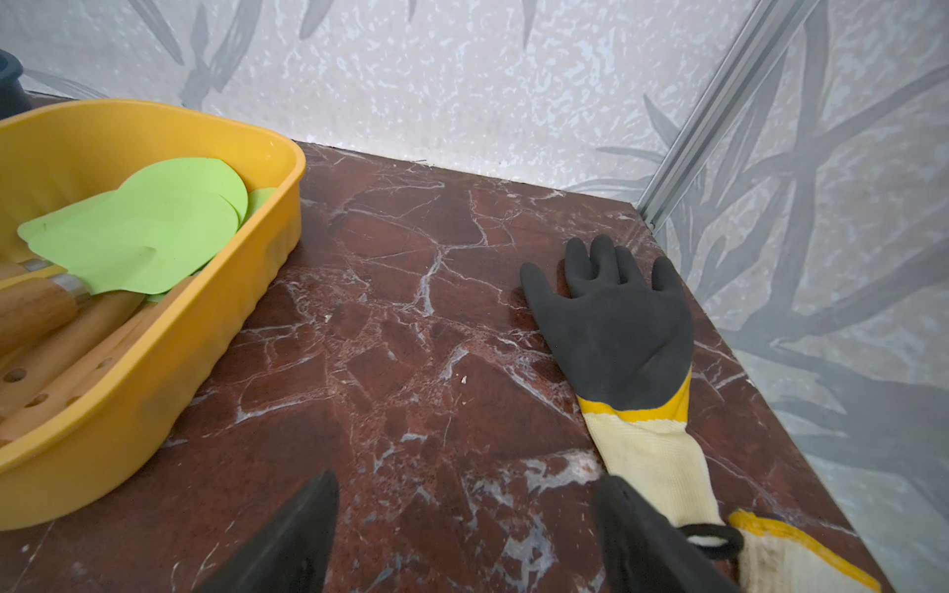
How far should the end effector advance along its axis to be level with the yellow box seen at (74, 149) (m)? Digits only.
0.182
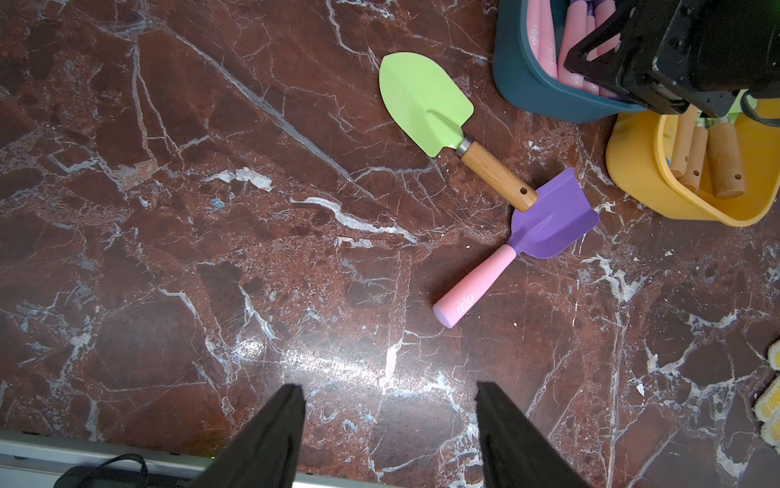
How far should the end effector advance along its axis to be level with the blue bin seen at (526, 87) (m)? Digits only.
0.221
